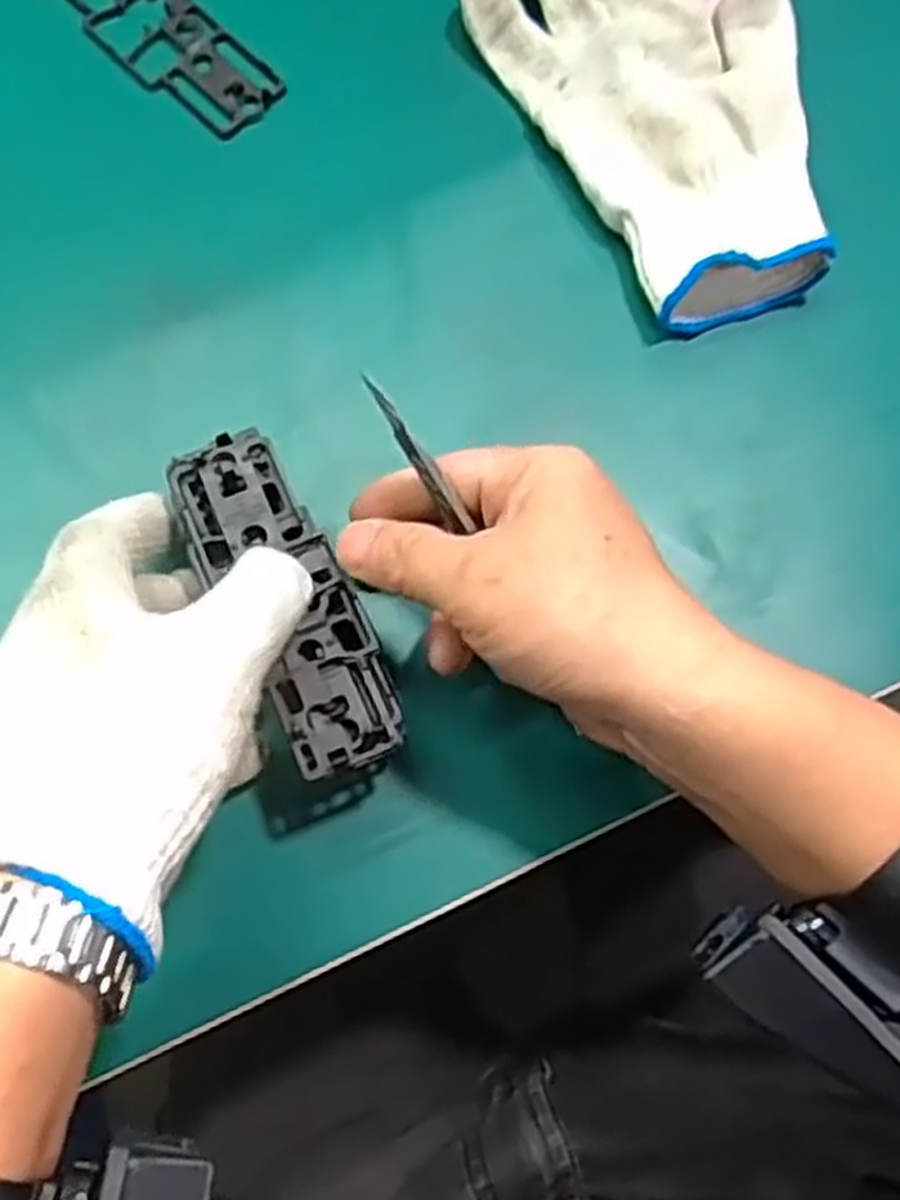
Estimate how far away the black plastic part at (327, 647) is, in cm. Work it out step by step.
Edge pixels: (205, 446), (377, 768)
Actual size ~ 12.7 cm
Size in the image = sqrt((377 - 205)**2 + (768 - 446)**2) = 365 px
Focal length ~ 1030 px
Distance = focal length * actual size / size in the image = 1030 * 12.7 / 365 = 35.8 cm
